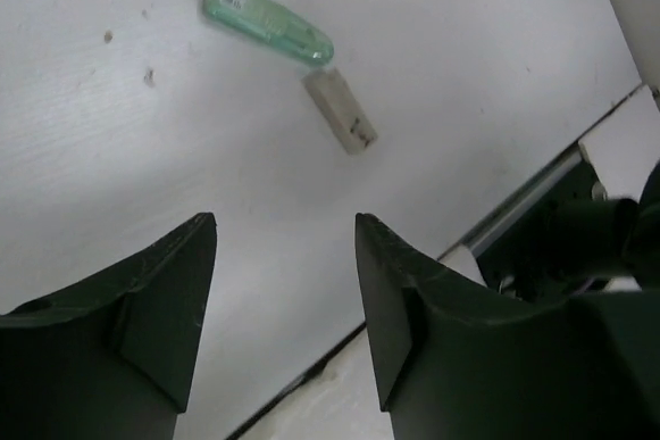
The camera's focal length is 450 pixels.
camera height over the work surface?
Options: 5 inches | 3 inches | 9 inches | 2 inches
9 inches
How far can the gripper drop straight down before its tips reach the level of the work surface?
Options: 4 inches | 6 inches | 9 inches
4 inches
